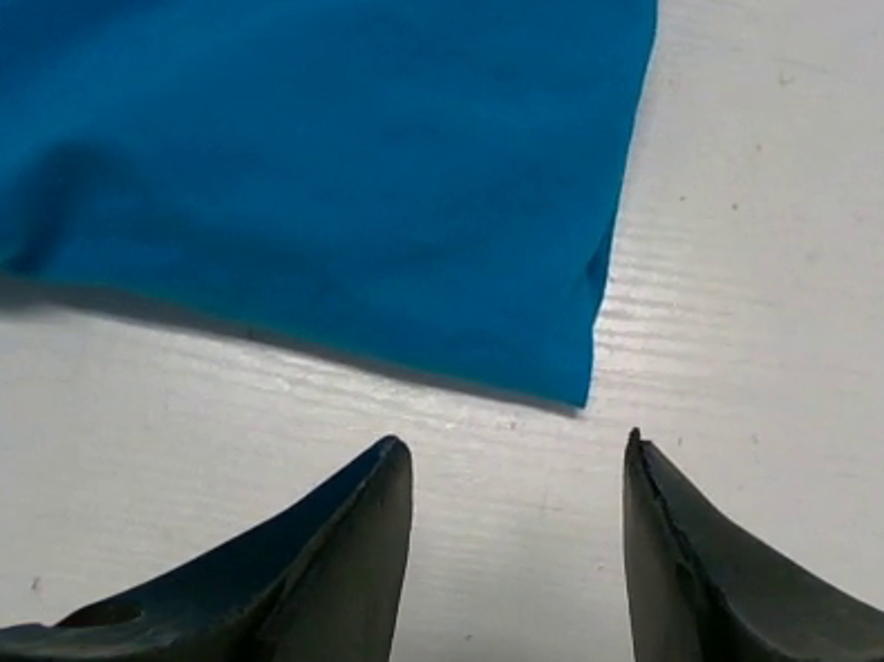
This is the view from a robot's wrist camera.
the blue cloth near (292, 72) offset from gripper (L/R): left by 5 centimetres
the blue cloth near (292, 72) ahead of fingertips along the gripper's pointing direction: 8 centimetres
